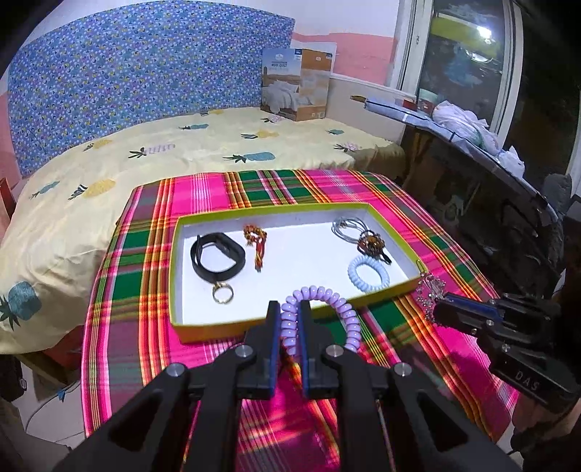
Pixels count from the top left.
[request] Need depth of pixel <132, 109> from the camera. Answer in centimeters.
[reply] 84.3
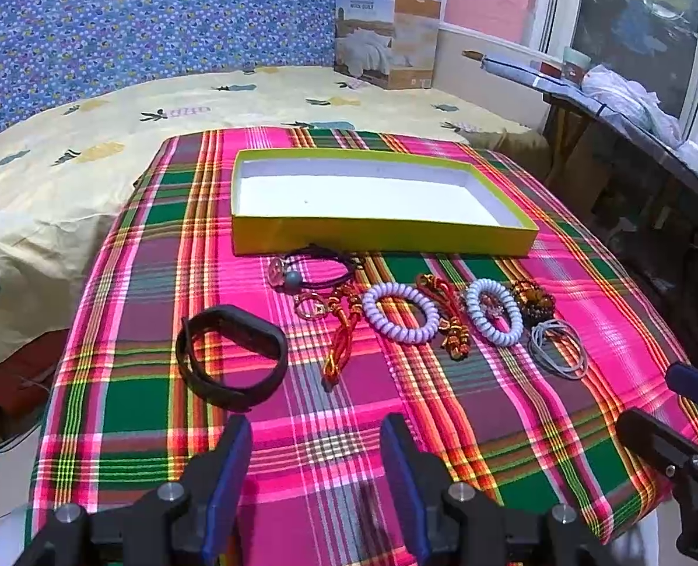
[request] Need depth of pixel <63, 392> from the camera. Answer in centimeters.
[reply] 14.7
